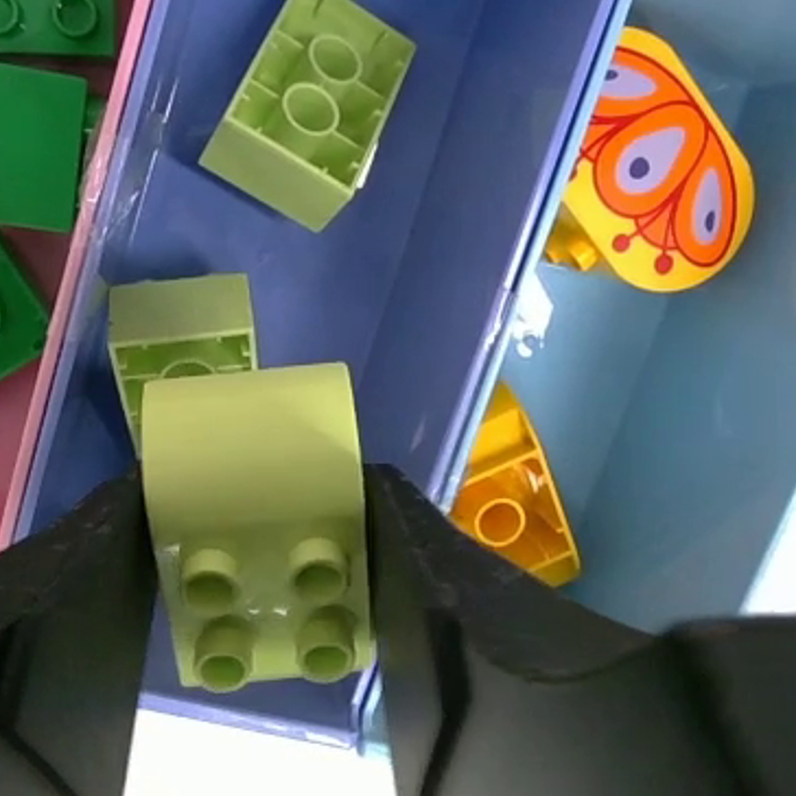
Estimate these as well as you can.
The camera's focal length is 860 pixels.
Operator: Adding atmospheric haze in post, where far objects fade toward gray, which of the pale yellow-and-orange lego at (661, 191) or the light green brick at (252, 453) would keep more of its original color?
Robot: the light green brick
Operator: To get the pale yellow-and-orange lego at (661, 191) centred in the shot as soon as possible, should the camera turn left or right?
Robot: right
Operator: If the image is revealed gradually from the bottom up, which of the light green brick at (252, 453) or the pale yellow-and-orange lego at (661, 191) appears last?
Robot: the pale yellow-and-orange lego
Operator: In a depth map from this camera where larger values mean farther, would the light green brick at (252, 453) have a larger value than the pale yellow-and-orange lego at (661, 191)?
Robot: no
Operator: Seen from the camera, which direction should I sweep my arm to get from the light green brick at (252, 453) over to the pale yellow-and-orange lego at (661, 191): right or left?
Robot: right
